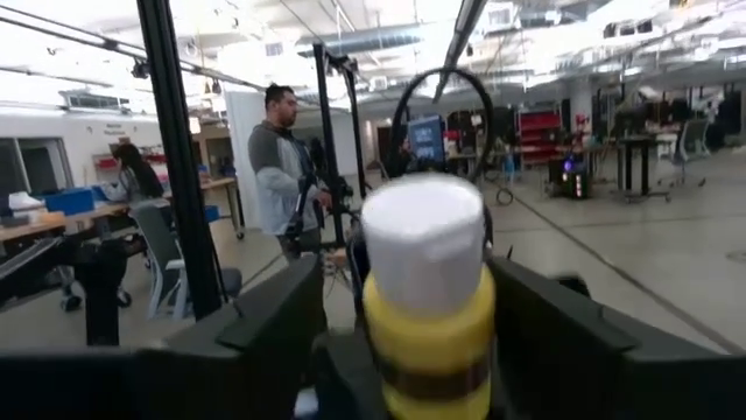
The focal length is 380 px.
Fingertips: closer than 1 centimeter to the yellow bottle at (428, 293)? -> No
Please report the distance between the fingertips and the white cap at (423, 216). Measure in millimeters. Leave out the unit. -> 34
